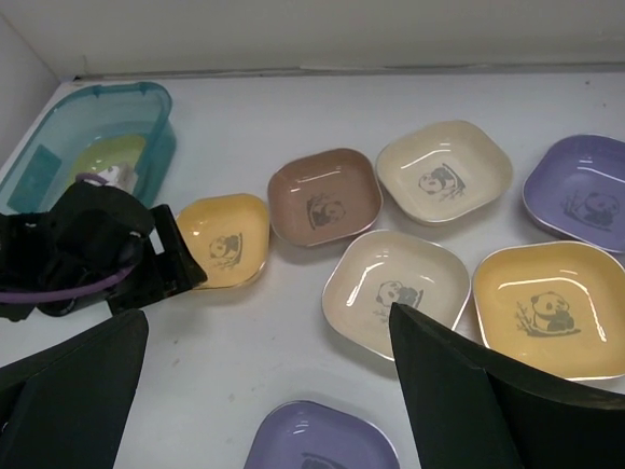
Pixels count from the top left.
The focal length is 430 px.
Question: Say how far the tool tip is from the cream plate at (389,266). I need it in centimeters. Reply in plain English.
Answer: Straight-line range from the fingertips to the cream plate at (389,266): 38.9 cm.

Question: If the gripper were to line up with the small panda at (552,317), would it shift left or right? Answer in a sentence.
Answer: To bring the tool in line with the small panda at (552,317), nudge it right.

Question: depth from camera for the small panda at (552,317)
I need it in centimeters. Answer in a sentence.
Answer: The distance between the lens and the small panda at (552,317) is 43.8 cm.

